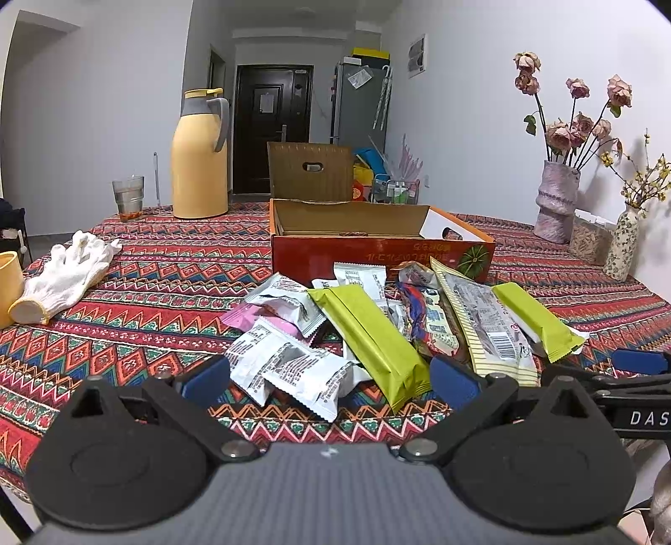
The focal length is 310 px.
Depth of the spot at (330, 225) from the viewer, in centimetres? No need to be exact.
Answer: 59
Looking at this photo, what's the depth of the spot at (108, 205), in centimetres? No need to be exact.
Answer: 250
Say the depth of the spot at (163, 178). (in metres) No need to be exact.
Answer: 2.50
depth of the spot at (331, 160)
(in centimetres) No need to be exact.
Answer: 133
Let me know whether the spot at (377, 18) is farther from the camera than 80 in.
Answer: yes
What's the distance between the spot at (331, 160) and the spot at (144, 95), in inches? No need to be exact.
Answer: 86
